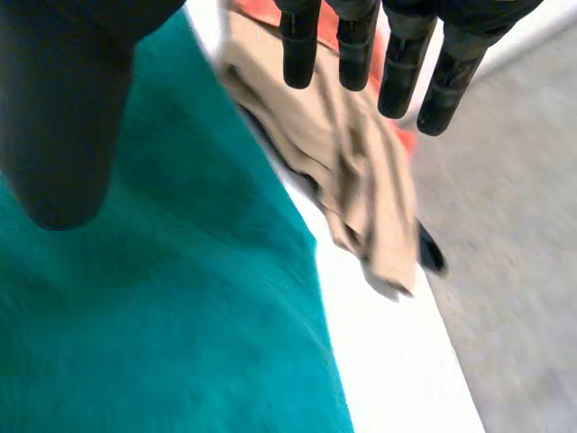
- Is point column 487, row 386 set back farther from the camera than point column 547, row 137?
(A) Yes (B) No
- B
- So how far away from us is point column 557, row 385 in this picture?
(A) 31.8 centimeters (B) 49.3 centimeters (C) 76.4 centimeters
- B
- Which object, point column 408, row 209 or point column 522, row 304, has more distance to the camera?
(A) point column 522, row 304 (B) point column 408, row 209
- A
- What is the distance between the camera and point column 476, row 282?
(A) 61.6 centimeters (B) 37.7 centimeters (C) 100.4 centimeters
- A
- Please compute the straight-line distance between point column 522, row 304 and point column 408, row 209.
(A) 6.6 centimeters (B) 29.9 centimeters (C) 3.1 centimeters (D) 14.1 centimeters
- B
